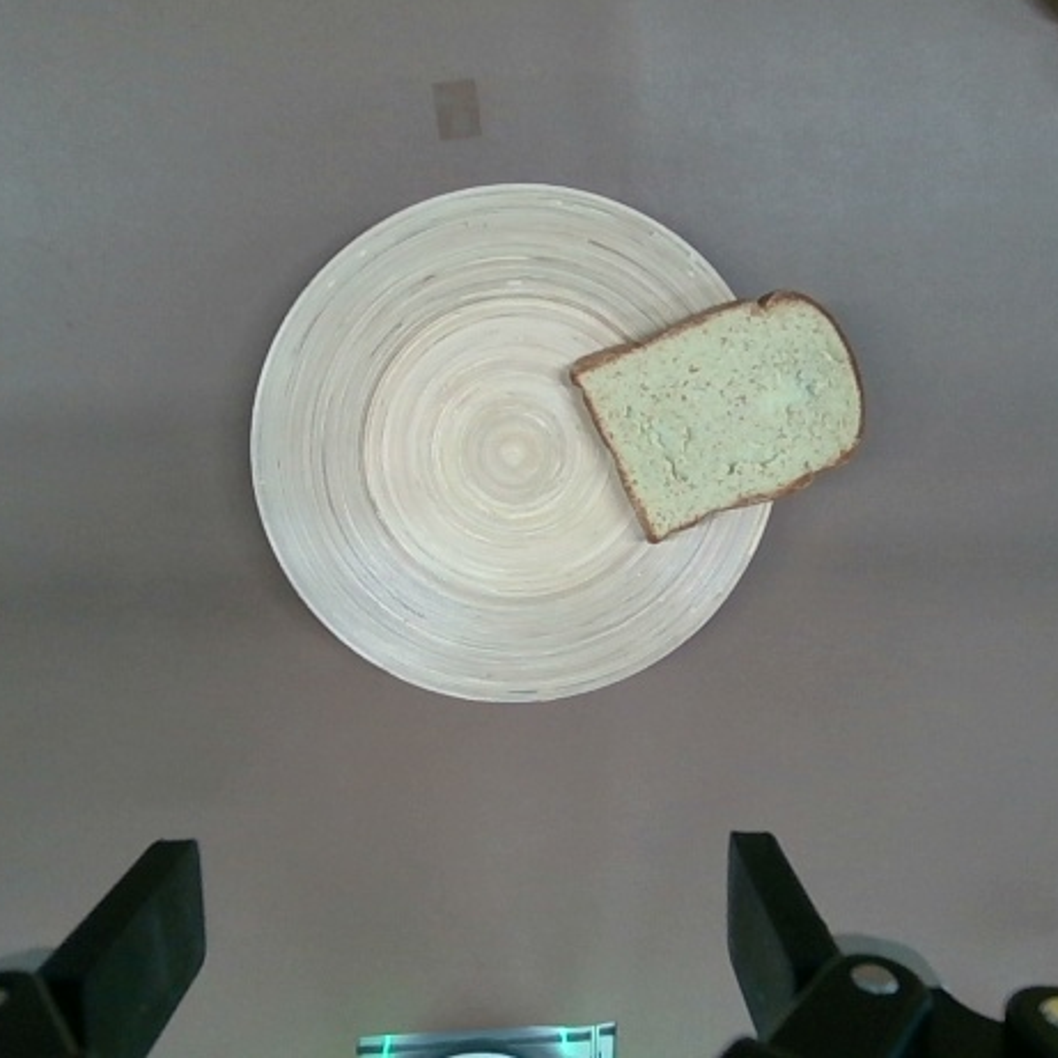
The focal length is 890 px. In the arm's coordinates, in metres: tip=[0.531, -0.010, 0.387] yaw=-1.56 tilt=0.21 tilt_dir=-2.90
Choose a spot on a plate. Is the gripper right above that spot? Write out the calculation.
Plate: pixel (450, 519)
Spot straight below the gripper: (475, 436)
Gap right in the picture ≈ -0.017 m
Gap up in the picture ≈ -0.051 m
Picture right, in the arm's axes = (cos(yaw), sin(yaw)) = (cos(-1.56), sin(-1.56)) = (0.011, -1.000)
Picture up, in the arm's axes = (-sin(yaw), cos(yaw)) = (1.000, 0.011)
Move = gap right × picture right + gap up × picture up = -0.017 × (0.011, -1.000) + (-0.051) × (1.000, 0.011) = (-0.051, 0.016) m
Goal = tip + move = (0.531, -0.010) + (-0.051, 0.016) = (0.480, 0.006) m
Length of the move = √((-0.051)² + 0.016²) = 0.053 m
Lined up (within 0.02 m)? 0.053 ≥ 0.02, so no
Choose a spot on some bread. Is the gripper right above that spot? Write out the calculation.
Bread: pixel (719, 414)
Spot straight below the gripper: (475, 436)
Gap right in the picture ≈ 0.136 m
Gap up in the picture ≈ 0.018 m
Picture right, in the arm's axes = (cos(yaw), sin(yaw)) = (cos(-1.56), sin(-1.56)) = (0.011, -1.000)
Picture up, in the arm's axes = (-sin(yaw), cos(yaw)) = (1.000, 0.011)
Move = gap right × picture right + gap up × picture up = 0.136 × (0.011, -1.000) + 0.018 × (1.000, 0.011) = (0.019, -0.136) m
Goal = tip + move = (0.531, -0.010) + (0.019, -0.136) = (0.550, -0.146) m
Length of the move = √(0.019² + (-0.136)²) = 0.137 m
Lined up (within 0.02 m)? 0.137 ≥ 0.02, so no
